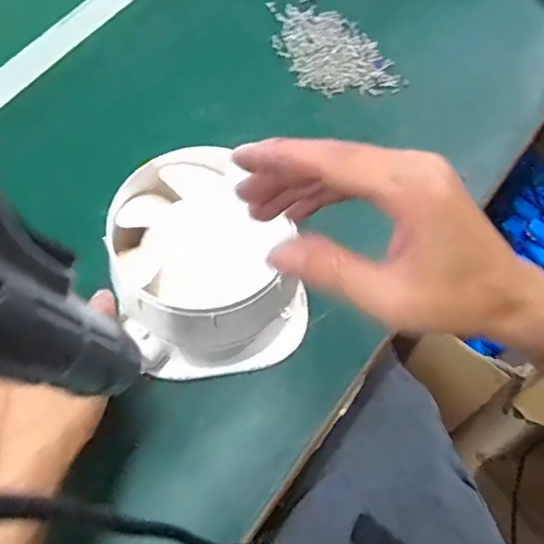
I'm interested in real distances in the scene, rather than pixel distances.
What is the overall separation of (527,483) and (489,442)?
9.4 cm

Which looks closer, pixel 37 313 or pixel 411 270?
pixel 37 313

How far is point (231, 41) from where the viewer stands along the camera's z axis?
51.7cm

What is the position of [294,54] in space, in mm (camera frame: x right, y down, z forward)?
(21, -207, 509)

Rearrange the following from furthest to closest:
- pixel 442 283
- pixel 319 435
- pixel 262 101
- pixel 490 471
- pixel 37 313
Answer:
1. pixel 490 471
2. pixel 262 101
3. pixel 319 435
4. pixel 442 283
5. pixel 37 313

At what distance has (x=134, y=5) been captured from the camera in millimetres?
525

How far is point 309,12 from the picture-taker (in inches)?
20.87

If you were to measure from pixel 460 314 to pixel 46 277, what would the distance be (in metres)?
0.15

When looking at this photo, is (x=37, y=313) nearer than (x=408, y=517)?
Yes

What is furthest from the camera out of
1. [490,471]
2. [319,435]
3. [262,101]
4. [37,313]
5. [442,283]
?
[490,471]

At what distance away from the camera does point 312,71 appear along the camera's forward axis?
19.74 inches

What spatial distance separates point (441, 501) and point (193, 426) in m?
0.27

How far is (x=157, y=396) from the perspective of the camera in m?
0.39

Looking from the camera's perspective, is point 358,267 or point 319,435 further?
point 319,435

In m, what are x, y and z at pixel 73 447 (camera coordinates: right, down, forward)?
(-0.102, 0.090, 0.276)

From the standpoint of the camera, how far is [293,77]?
49.9 cm

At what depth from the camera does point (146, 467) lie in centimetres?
37.0

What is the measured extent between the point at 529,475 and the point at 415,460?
0.62 metres

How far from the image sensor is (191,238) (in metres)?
0.35

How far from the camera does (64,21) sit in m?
0.53

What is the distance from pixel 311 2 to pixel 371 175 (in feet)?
1.32

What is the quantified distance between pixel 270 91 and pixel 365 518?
40.3 cm

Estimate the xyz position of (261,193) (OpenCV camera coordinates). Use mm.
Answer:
(-5, -38, 255)
